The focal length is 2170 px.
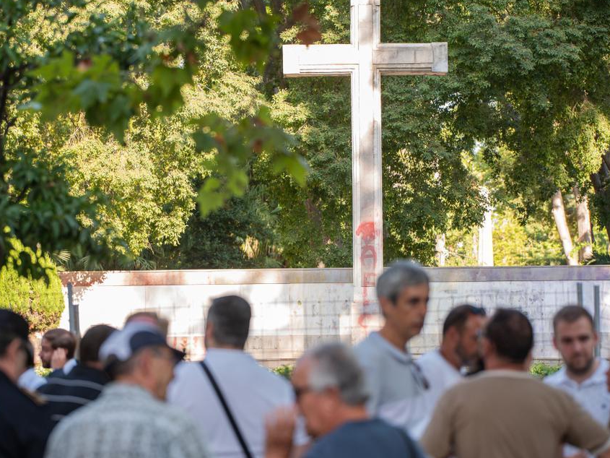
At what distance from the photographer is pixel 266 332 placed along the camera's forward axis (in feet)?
156

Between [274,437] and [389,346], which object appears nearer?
[274,437]

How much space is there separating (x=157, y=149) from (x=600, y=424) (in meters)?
44.3

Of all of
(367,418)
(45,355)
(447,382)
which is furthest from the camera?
(45,355)

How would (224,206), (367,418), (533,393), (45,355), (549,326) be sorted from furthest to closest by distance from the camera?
(224,206), (549,326), (45,355), (533,393), (367,418)

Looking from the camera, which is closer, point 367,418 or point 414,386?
point 367,418

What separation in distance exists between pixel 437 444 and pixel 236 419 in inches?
34.2

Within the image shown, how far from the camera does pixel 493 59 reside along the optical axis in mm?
49329

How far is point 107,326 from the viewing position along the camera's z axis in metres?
11.8

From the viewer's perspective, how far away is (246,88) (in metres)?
52.5

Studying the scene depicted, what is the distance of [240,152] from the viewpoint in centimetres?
860

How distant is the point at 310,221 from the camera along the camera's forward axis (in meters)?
56.4

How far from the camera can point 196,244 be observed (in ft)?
247

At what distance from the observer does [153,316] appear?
9873 mm

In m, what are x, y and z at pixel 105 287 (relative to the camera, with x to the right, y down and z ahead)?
(-4.49, 1.32, 48.68)

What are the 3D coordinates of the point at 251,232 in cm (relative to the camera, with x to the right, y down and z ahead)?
(-186, 11, 7543)

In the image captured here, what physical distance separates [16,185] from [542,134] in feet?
134

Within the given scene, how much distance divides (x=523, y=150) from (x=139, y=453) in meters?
48.8

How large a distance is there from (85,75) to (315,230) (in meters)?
47.6

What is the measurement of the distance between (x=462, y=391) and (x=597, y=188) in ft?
188

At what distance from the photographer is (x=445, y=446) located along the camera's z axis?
27.7 feet

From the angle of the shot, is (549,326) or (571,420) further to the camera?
(549,326)

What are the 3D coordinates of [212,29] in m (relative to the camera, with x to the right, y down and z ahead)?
(-2.22, -4.80, 52.13)
